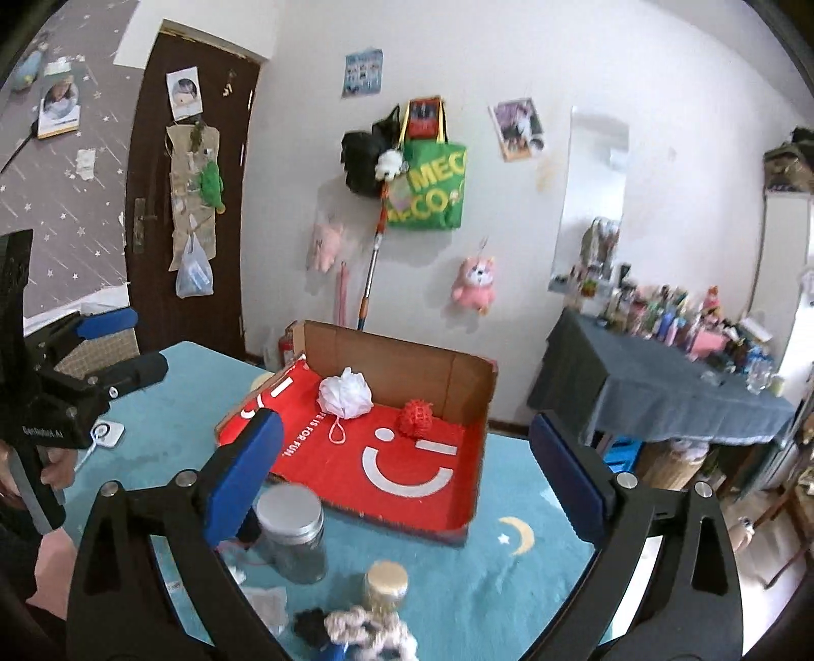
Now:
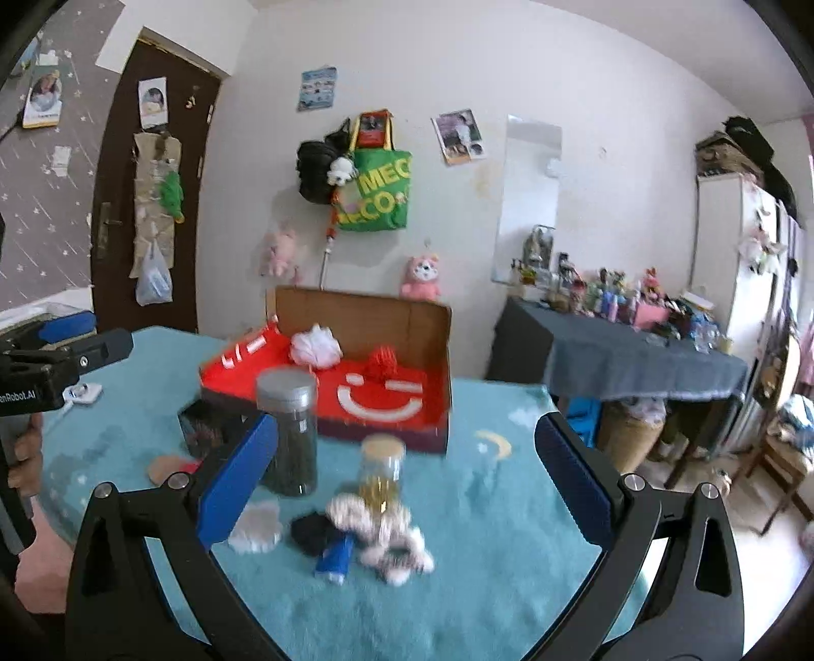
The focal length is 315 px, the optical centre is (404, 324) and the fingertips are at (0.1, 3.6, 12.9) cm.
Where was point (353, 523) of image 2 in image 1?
[348, 639]
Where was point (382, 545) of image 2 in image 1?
[375, 649]
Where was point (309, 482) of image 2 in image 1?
[317, 574]
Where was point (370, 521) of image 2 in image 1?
[365, 634]
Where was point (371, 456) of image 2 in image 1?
[373, 588]
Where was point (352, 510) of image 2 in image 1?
[349, 626]
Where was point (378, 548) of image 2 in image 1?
[371, 651]
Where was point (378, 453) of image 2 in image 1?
[383, 583]
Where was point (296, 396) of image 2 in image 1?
[302, 532]
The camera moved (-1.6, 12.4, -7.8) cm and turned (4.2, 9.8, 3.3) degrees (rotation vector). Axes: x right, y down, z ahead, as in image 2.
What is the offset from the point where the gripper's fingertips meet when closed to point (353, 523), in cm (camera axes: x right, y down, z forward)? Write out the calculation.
Match in image 1: (348, 639)
Lens distortion: too large to triangulate
Depth by eye ≈ 20.6 cm
Right of the camera ≈ -3.9 cm
Down from the camera ≈ 15.4 cm
Offset = (right, down, depth) − fingertips = (-3.9, 15.4, 20.6) − (0.1, 3.6, 12.9) = (-4.0, 11.8, 7.7) cm
If I closed now, would that point be between the fingertips? no
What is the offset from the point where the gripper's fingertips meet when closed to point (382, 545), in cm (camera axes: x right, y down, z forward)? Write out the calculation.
Match in image 1: (375, 649)
Lens distortion: too large to triangulate
Depth by eye ≈ 22.0 cm
Right of the camera ≈ -1.8 cm
Down from the camera ≈ 19.0 cm
Offset = (right, down, depth) − fingertips = (-1.8, 19.0, 22.0) − (0.1, 3.6, 12.9) = (-1.9, 15.4, 9.1) cm
If I closed now, would that point be between the fingertips? no
